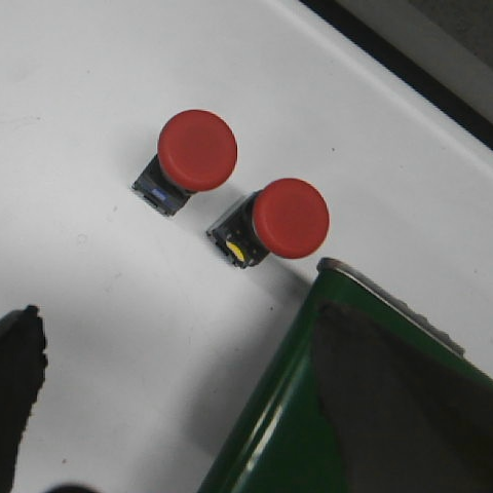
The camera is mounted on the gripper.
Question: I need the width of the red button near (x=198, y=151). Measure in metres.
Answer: 0.038 metres

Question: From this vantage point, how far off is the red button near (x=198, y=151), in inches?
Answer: I'd say 9.3 inches.

